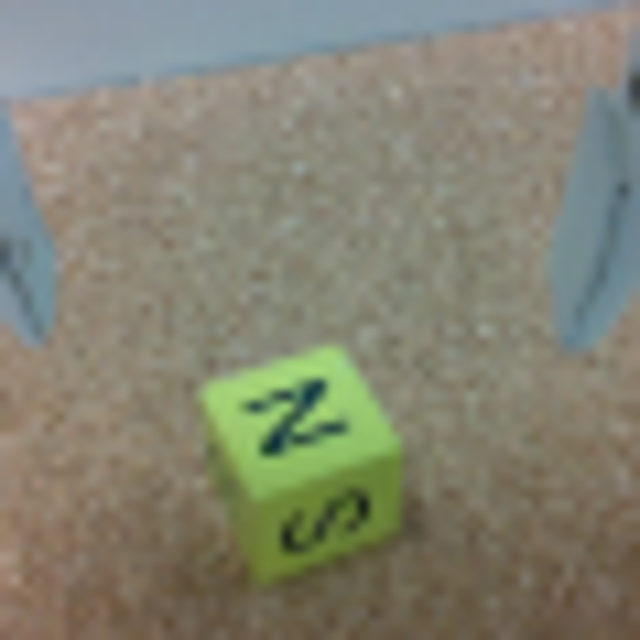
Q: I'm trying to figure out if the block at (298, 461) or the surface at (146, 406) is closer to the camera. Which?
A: The block at (298, 461)
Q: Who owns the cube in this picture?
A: I can't tell who owns it from a photo.
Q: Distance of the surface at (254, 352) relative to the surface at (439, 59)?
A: 6.2 inches
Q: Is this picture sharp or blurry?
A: It's rather blurry, with soft edges and little fine detail.
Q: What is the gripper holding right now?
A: Nothing, it's empty.
